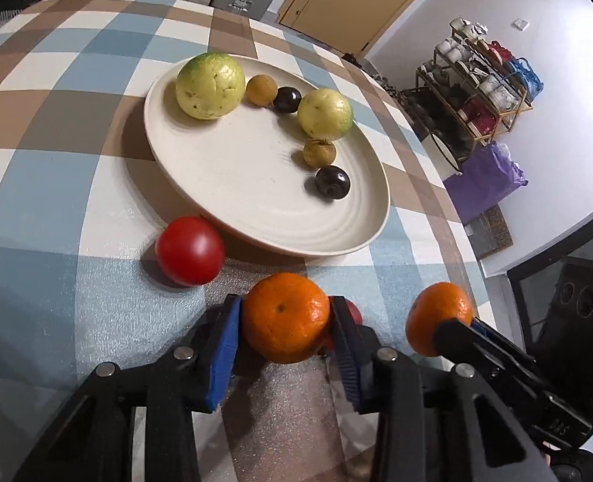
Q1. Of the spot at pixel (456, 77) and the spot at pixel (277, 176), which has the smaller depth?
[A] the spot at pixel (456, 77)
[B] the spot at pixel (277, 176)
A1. [B]

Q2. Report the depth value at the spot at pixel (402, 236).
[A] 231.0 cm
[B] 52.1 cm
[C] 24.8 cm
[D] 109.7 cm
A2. [C]

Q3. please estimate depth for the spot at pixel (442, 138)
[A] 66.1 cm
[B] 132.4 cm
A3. [B]

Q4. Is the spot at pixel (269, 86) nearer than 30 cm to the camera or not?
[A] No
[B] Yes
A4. [B]

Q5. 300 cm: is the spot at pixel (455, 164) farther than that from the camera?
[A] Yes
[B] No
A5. [B]

